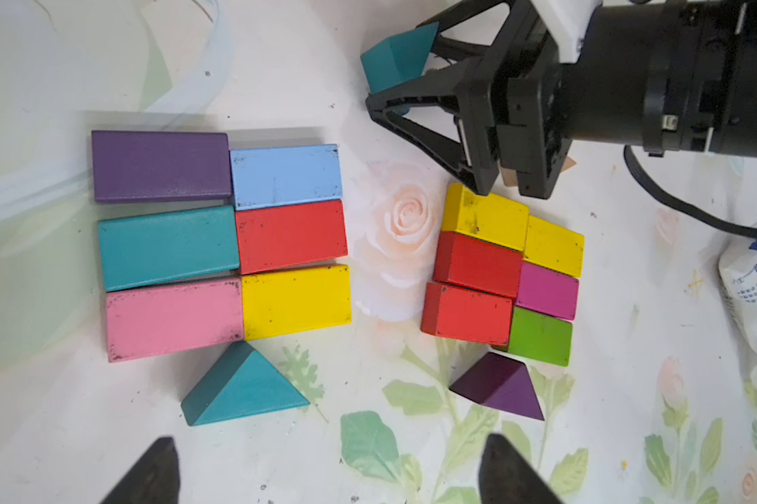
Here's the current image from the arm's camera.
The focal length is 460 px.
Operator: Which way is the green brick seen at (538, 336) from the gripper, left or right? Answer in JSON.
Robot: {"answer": "right"}
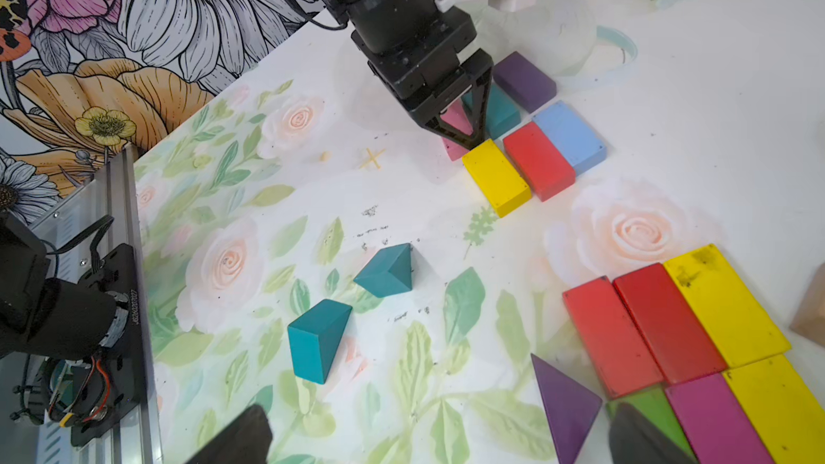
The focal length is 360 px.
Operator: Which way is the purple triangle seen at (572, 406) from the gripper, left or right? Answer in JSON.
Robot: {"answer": "right"}
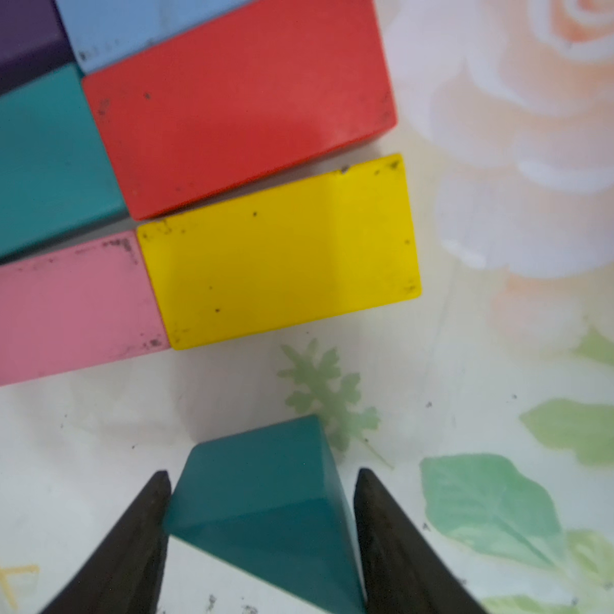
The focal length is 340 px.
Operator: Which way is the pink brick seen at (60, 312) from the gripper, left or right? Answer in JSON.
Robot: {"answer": "left"}
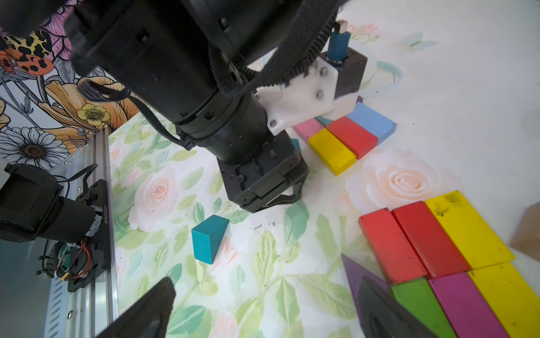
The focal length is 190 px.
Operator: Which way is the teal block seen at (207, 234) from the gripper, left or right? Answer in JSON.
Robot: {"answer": "left"}
